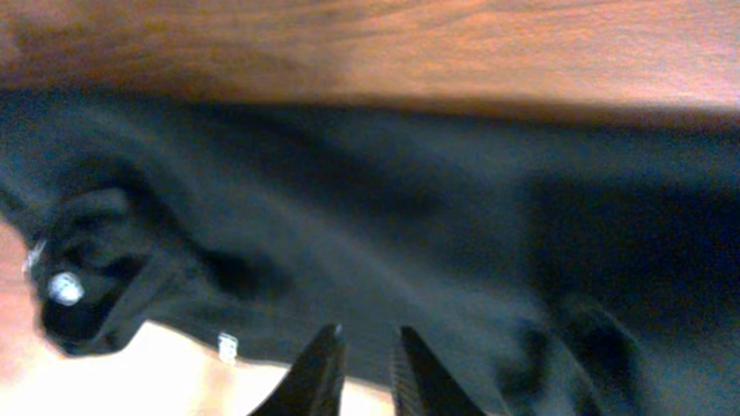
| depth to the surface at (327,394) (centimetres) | 7.0 |
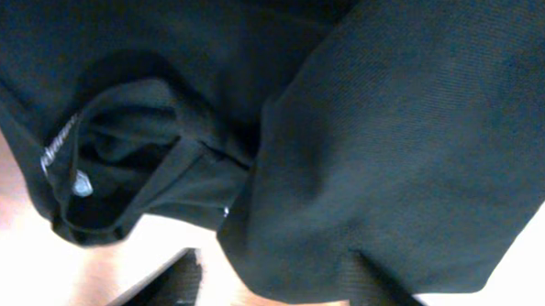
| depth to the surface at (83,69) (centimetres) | 18.6 |
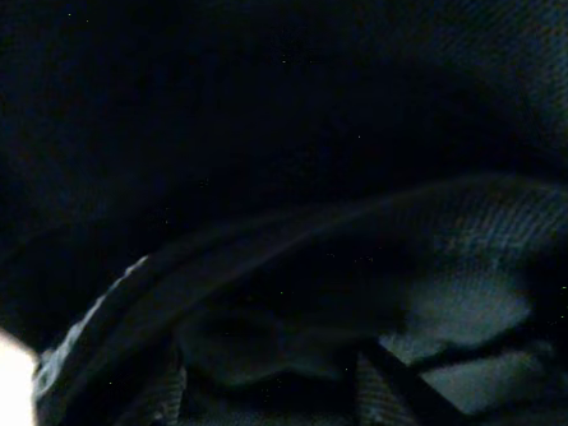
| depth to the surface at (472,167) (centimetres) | 9.0 |
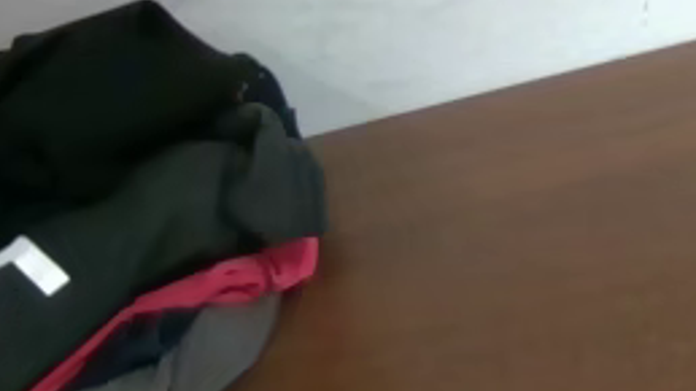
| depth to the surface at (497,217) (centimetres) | 47.0 |
